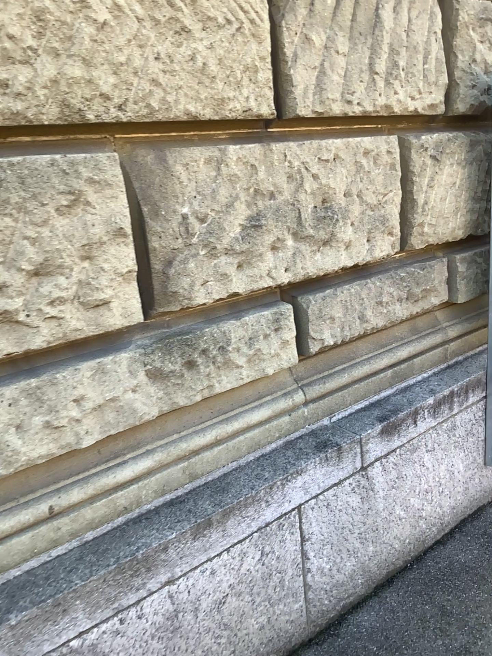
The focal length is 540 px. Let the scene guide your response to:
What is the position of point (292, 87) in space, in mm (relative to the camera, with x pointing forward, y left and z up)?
(1663, -145, 715)

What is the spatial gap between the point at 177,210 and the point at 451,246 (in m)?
1.41

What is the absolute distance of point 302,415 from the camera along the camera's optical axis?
1920 millimetres

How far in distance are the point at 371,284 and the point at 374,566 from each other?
1.08 meters

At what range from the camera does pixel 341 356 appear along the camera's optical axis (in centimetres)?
205

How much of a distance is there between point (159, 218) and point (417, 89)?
1.18 metres

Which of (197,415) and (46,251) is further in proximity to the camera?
(197,415)

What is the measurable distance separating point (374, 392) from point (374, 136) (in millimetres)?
974

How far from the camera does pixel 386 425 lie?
2010mm

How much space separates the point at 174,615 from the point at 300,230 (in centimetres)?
119

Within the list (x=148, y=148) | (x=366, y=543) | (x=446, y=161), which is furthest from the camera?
(x=446, y=161)

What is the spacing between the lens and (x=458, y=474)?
2.39 metres

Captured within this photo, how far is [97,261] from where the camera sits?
135 cm

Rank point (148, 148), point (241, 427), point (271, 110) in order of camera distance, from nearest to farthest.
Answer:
point (148, 148) < point (271, 110) < point (241, 427)

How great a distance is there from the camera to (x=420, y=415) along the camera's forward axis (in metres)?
2.12

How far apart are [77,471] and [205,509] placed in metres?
0.38

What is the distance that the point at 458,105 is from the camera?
2.19 metres

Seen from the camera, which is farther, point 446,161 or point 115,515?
point 446,161

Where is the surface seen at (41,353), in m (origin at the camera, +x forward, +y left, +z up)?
(1.37, 0.51, -0.08)

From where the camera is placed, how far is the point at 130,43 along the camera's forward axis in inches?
52.1

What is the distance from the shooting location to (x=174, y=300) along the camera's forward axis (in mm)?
1528

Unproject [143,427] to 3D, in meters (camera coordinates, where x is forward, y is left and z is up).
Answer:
(1.58, 0.30, -0.31)

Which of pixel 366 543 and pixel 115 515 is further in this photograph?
pixel 366 543
